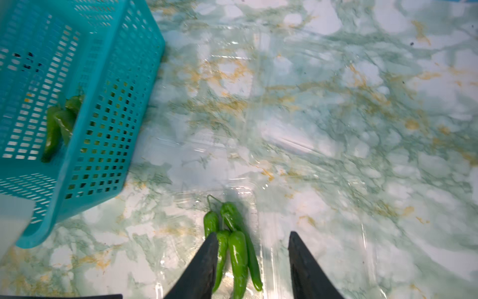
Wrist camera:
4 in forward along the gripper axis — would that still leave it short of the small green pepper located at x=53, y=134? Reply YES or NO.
YES
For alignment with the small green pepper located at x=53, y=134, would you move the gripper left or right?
left
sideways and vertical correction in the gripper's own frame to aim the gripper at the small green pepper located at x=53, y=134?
left 13.8 in; down 1.1 in
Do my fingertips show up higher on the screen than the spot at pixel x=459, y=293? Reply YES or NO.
YES
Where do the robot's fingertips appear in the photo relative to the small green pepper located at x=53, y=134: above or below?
below
